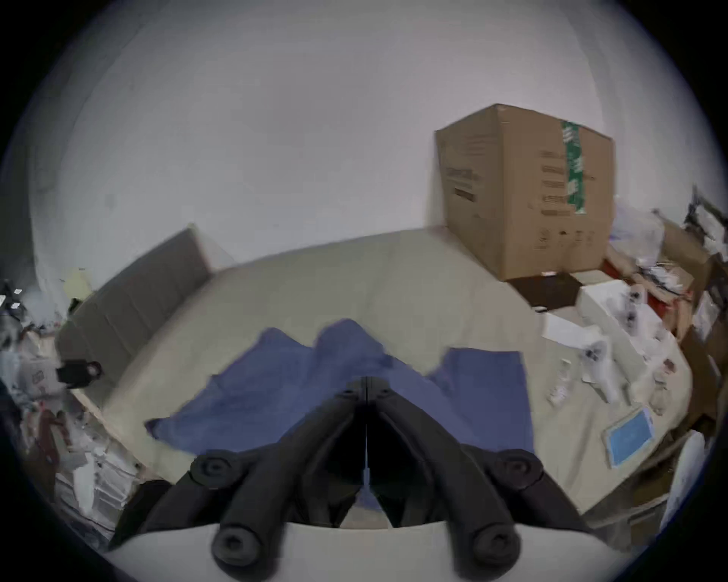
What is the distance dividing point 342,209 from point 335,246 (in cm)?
19.9

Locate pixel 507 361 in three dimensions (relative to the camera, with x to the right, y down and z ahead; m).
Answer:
(0.279, 0.136, 0.344)

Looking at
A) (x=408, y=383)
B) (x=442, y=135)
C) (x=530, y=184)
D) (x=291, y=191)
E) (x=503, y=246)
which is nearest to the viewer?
(x=408, y=383)

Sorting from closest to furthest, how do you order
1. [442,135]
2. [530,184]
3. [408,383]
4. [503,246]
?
1. [408,383]
2. [530,184]
3. [503,246]
4. [442,135]

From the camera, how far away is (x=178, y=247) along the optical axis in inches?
37.60

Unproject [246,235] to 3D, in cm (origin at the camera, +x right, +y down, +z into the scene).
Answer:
(-69.9, -33.3, 113.6)

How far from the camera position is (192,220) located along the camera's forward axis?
1.073m

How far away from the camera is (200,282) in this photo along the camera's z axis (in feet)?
3.647

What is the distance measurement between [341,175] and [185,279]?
107.3 cm

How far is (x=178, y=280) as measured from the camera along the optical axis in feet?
3.083

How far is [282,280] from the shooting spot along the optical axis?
0.887 metres

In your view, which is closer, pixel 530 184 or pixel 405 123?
pixel 530 184

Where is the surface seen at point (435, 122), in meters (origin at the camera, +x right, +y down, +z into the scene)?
(0.345, -0.815, 0.791)

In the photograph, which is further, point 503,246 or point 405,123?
point 405,123

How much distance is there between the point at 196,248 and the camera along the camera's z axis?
1.108m

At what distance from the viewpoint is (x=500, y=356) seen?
1.175ft

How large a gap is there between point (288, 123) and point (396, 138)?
0.540m

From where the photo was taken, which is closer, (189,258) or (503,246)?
(503,246)

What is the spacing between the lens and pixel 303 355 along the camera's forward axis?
47.3 centimetres

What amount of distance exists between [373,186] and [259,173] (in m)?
0.610

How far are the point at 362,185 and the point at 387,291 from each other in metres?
0.634

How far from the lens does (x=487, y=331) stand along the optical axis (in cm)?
42.3

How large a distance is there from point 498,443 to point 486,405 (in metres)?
0.070
